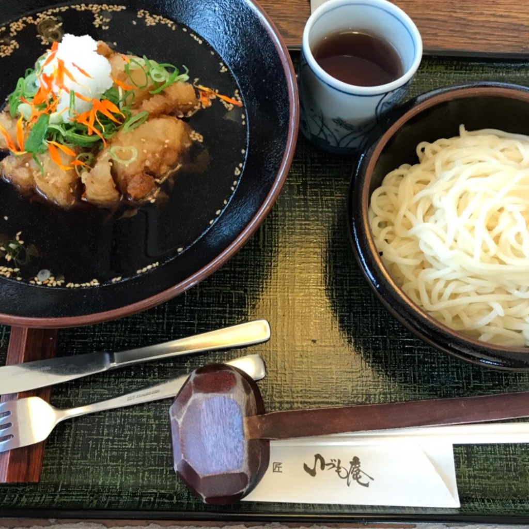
[request] Pixel (x=289, y=264) — depth? Answer in a sentence.
[reply] It's 49.0 cm away.
[request] The dark brown sauce near (x=358, y=58) — depth? Answer in a sentence.
[reply] It's 49.6 cm away.
[request] Pixel (x=248, y=278) — depth? Answer in a sentence.
[reply] It's 48.3 cm away.
[request] Pixel (x=451, y=269) — depth? Answer in a sentence.
[reply] It's 45.0 cm away.
[request] Pixel (x=288, y=233) — depth? Answer in a sentence.
[reply] It's 49.7 cm away.
[request] How far is pixel (x=289, y=264) from the dark brown sauce near (x=358, y=58)? Tell me briefly.
[reply] Around 14.5 cm.
